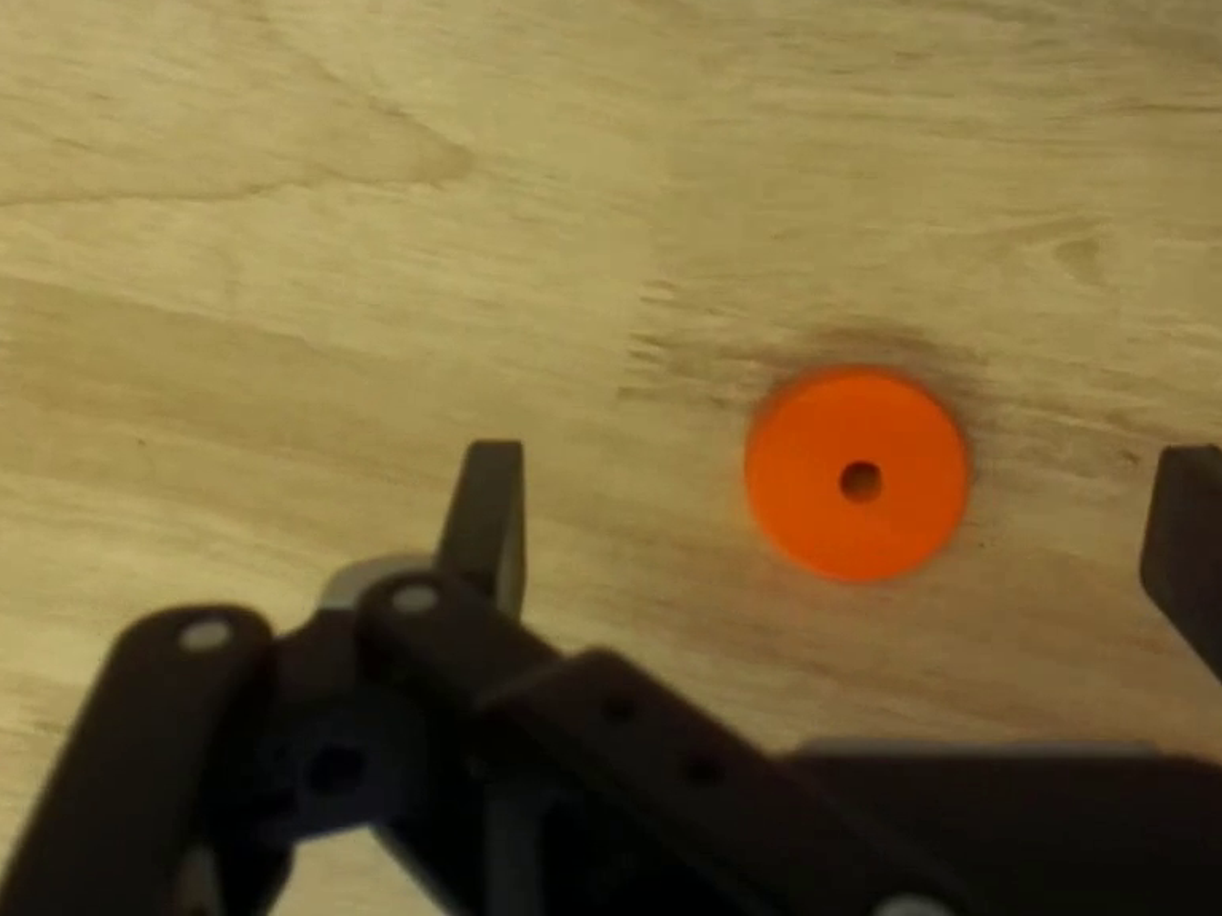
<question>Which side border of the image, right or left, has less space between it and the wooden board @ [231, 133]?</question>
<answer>Left</answer>
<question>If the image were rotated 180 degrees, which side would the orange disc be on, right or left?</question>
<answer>Left</answer>
